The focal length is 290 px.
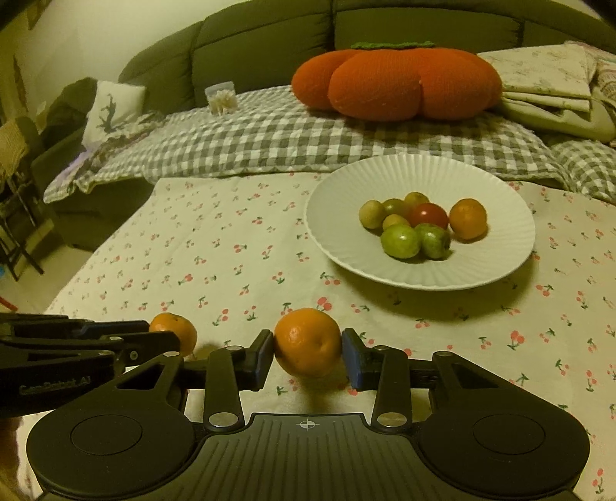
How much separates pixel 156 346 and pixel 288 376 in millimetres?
89

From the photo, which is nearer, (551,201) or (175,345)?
(175,345)

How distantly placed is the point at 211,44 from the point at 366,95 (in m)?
0.920

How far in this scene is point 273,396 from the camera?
0.574 ft

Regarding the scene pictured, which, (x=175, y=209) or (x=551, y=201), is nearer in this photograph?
(x=551, y=201)

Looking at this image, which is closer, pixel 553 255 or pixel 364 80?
pixel 553 255

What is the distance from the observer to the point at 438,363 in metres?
0.083

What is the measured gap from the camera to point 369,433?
0.174 ft

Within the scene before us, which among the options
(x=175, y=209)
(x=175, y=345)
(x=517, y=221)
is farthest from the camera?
(x=175, y=209)

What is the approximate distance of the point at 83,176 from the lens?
0.650 meters

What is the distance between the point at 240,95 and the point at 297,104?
419 millimetres

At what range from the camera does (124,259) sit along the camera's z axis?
0.332 metres

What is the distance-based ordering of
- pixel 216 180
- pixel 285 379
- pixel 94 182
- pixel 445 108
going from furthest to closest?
pixel 94 182
pixel 216 180
pixel 445 108
pixel 285 379

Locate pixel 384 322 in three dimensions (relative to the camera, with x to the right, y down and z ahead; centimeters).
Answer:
(5.5, 4.1, 20.2)

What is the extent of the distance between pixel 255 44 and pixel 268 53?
7.0 cm

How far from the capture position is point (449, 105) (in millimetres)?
302

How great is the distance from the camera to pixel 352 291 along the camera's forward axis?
0.749 feet

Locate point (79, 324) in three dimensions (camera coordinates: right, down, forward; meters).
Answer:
(-0.149, 0.038, 0.140)

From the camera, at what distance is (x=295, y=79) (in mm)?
392

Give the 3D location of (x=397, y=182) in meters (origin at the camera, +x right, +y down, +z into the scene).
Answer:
(0.099, -0.093, 0.301)

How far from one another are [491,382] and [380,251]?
0.177m

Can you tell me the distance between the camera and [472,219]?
21.5cm

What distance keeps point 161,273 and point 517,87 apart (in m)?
0.660
